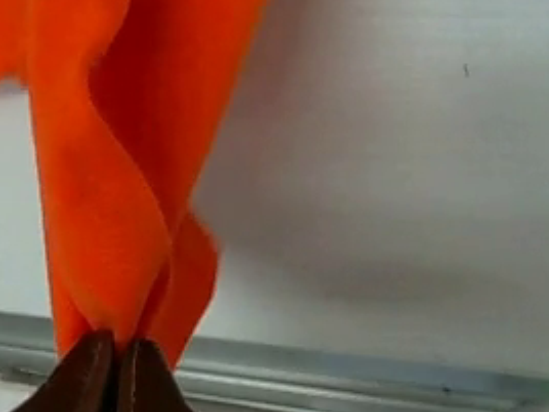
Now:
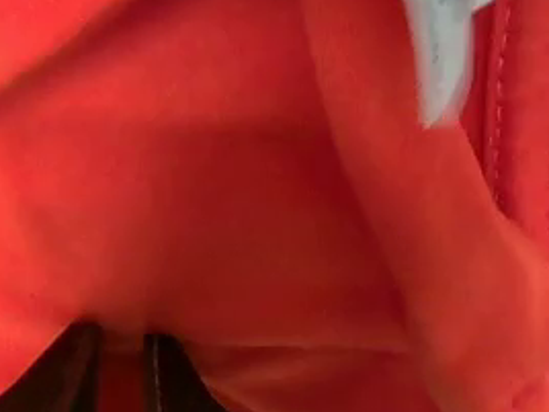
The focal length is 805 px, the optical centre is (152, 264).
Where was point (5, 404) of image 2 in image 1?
on the gripper
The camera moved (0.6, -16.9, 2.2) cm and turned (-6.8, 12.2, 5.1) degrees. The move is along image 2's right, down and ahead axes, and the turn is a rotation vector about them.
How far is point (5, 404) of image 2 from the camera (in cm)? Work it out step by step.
Same point in image 1: it moves with the camera, so can't triangulate
Depth ≈ 10.4 cm
